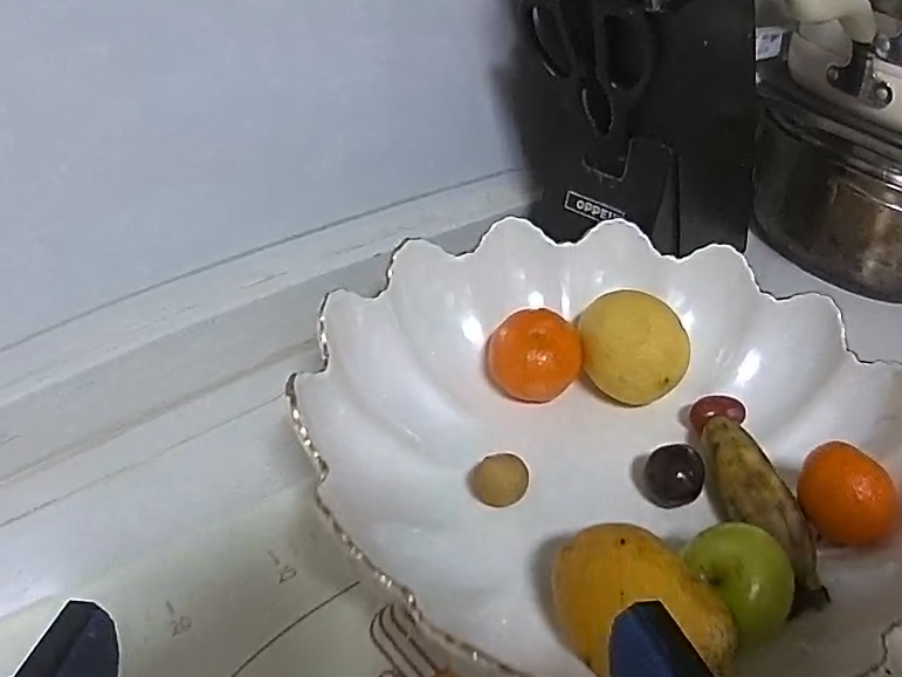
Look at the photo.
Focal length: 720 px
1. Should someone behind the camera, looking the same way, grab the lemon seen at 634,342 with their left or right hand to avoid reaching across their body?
right
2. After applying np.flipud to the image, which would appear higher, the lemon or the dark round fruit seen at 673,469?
the dark round fruit
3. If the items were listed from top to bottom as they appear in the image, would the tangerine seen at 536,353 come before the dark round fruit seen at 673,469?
yes
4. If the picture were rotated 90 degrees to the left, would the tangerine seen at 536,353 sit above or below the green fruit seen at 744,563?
below
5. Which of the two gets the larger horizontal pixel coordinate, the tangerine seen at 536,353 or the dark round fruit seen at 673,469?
the dark round fruit
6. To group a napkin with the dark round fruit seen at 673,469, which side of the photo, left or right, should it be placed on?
right
